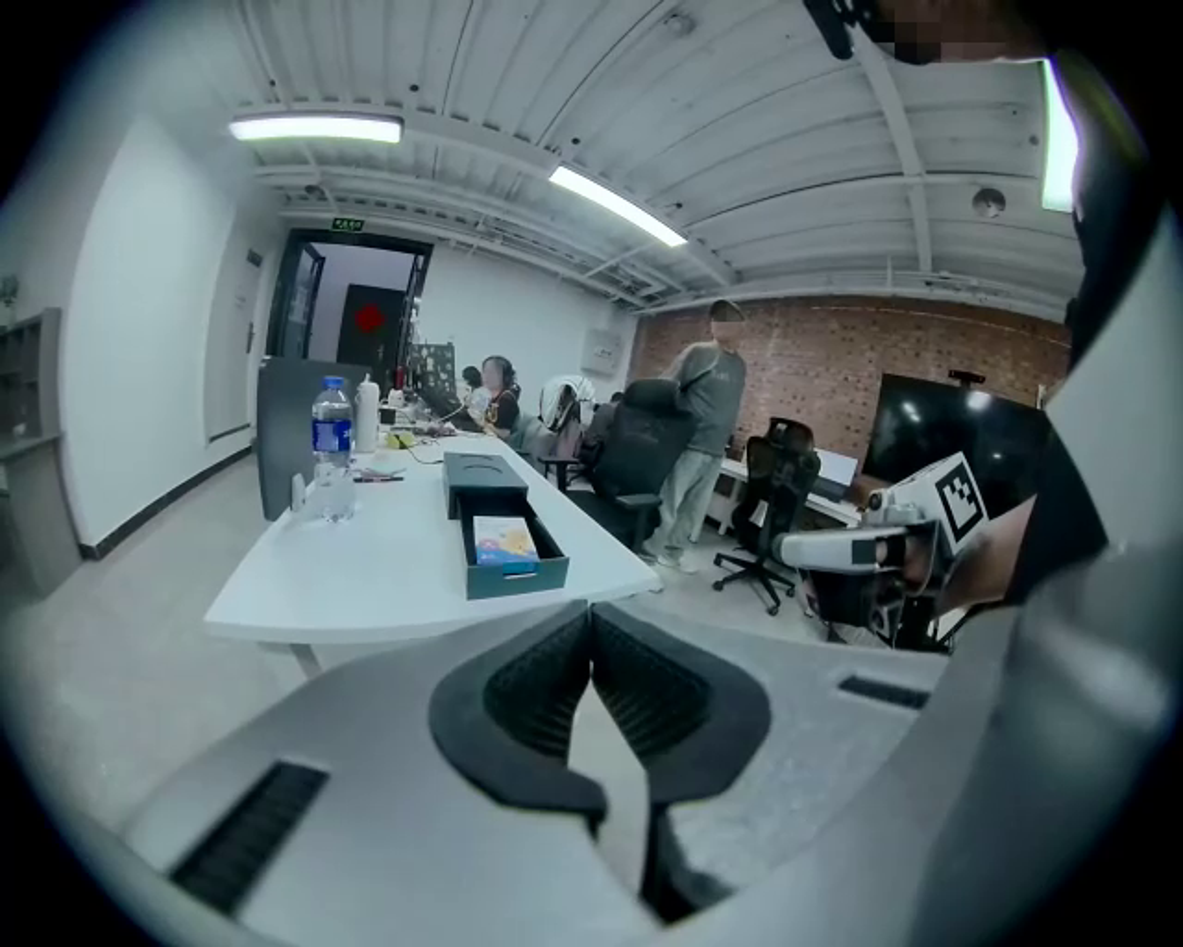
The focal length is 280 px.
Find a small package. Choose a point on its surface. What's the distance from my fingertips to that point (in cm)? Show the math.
Where the fingertips would meet: pixel (609, 596), depth ≈ 11.0 cm
Small package: pixel (503, 541), depth ≈ 40.2 cm
Forward = object depth - fingertip depth = 40.2 - 11.0 = 29.2 cm
Right of the fingertips ≈ -13.8 cm
Down from the fingertips ≈ 5.6 cm
Straight-line distance = √(forward² + right² + down²) = √(29.2² + (-13.8)² + 5.6²) = 32.8 cm
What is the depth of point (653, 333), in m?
3.969
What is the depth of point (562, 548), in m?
0.465
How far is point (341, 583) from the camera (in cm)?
25.7
